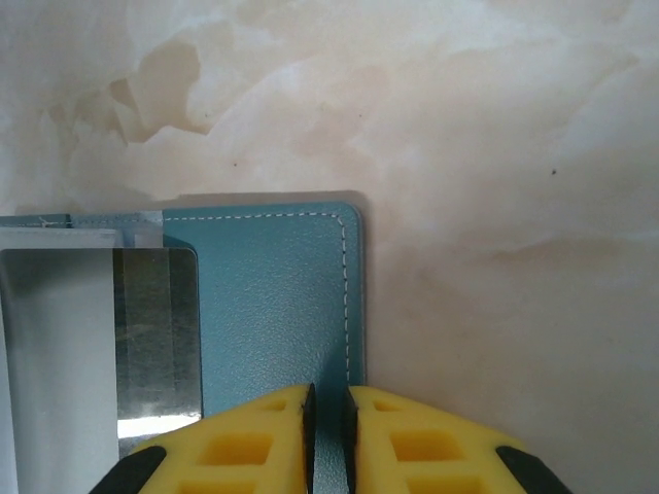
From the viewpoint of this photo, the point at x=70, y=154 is 142 mm away.
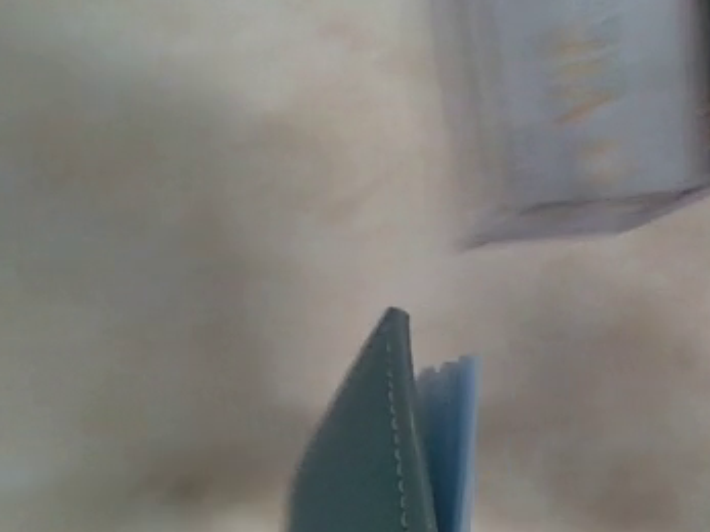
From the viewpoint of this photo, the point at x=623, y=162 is 227 mm away.
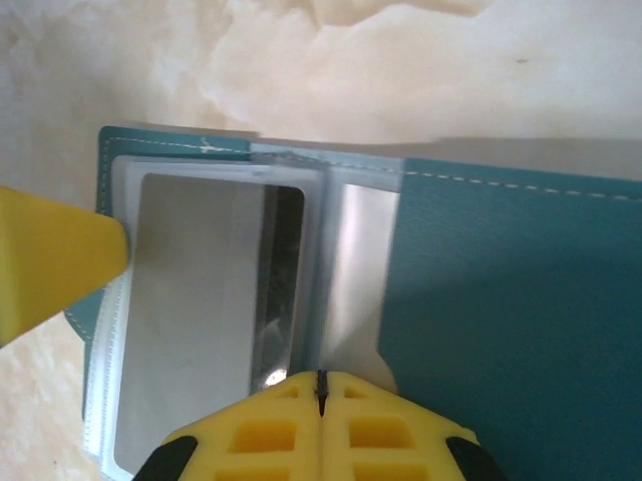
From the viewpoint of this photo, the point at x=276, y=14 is 97 mm away.
